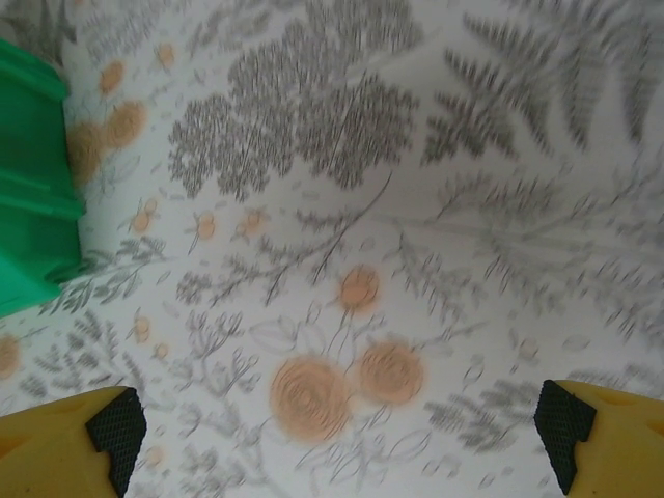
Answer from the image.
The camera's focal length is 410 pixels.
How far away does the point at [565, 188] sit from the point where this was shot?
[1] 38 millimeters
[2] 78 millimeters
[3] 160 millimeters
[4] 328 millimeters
3
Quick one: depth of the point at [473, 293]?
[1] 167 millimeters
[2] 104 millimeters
1
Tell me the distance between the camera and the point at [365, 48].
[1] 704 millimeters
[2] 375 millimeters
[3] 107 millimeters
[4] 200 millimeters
4
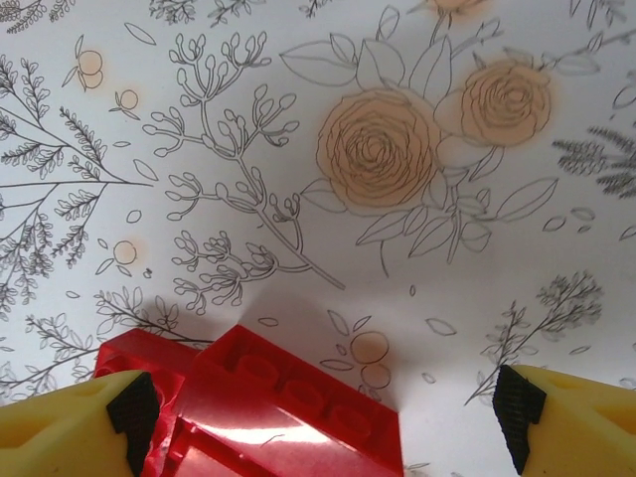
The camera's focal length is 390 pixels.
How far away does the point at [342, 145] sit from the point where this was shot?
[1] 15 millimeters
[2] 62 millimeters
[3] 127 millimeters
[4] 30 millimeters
3
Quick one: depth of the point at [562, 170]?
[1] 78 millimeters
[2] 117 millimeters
2
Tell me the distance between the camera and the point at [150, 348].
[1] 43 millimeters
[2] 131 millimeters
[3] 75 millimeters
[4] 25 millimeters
2
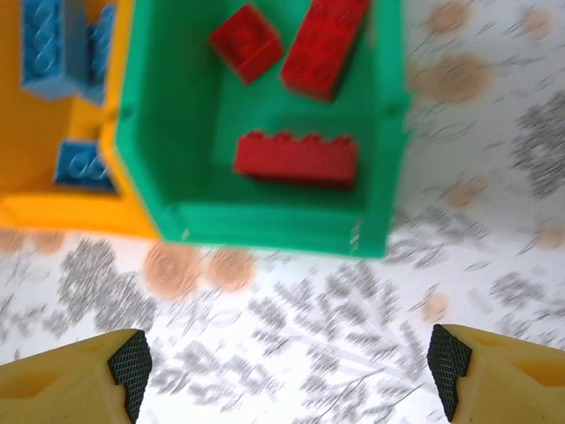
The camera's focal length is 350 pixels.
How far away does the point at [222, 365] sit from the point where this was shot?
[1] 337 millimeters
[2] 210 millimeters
2
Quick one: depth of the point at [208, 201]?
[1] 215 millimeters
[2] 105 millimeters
1
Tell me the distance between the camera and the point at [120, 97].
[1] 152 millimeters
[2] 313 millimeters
1
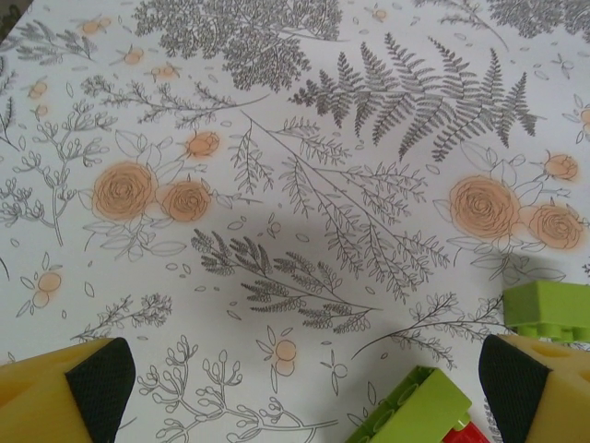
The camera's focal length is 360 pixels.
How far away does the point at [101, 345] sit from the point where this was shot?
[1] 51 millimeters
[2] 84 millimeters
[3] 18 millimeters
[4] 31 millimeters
2
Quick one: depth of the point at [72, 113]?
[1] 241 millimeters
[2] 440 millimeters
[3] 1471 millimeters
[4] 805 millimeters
1
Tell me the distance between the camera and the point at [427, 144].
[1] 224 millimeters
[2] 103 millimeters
1
